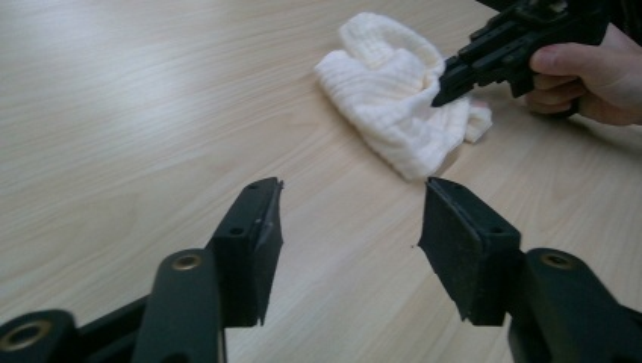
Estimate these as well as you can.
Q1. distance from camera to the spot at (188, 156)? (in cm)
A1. Around 21.6 centimeters.

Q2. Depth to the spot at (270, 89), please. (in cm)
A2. Approximately 27.4 centimeters.

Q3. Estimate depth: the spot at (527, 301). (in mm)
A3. Depth: 65 millimeters.

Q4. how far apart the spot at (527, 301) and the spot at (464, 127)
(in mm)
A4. Around 228 millimeters.

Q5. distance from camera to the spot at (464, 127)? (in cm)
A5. Its depth is about 26.9 centimeters.

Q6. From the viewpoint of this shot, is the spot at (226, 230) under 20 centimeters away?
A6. yes

